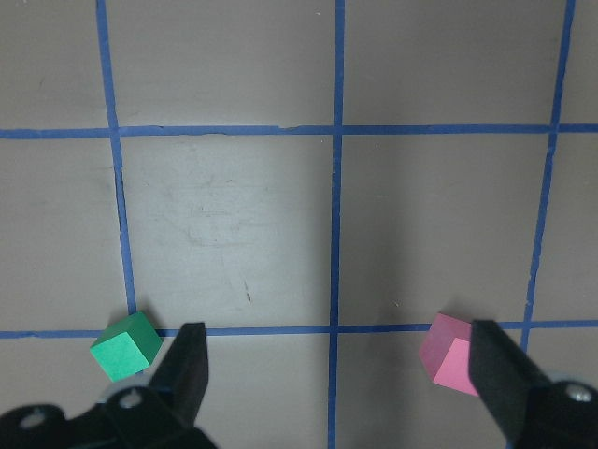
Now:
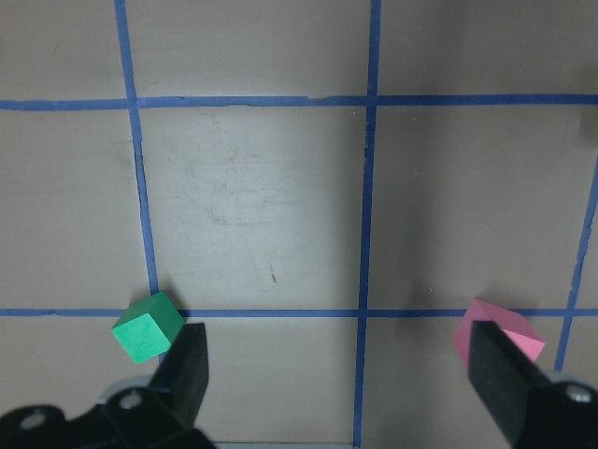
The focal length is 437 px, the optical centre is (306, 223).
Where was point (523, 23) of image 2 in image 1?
[471, 62]
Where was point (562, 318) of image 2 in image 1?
[519, 330]
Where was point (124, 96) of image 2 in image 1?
[106, 126]
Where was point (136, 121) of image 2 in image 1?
[118, 148]
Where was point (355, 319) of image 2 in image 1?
[327, 335]
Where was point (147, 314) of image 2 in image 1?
[125, 333]
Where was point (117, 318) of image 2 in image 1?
[95, 338]
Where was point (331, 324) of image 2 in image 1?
[304, 340]
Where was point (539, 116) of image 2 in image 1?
[489, 144]
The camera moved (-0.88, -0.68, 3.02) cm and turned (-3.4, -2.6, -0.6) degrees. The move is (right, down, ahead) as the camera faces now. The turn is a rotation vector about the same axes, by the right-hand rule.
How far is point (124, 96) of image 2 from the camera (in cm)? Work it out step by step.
Same point in image 1: (106, 126)
Lens distortion: small
Corrected for the turn = (106, 126) rotated by (3.4, 2.6, 0.6) degrees = (128, 99)
Parallax in x = 128 - 124 = 4 px, too small to triangulate
Estimated depth ≈ 43.4 cm
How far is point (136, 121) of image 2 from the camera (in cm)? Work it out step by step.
Same point in image 1: (118, 148)
Lens distortion: small
Corrected for the turn = (118, 148) rotated by (3.4, 2.6, 0.6) degrees = (140, 121)
Parallax in x = 140 - 136 = 4 px, too small to triangulate
Estimated depth ≈ 44.2 cm
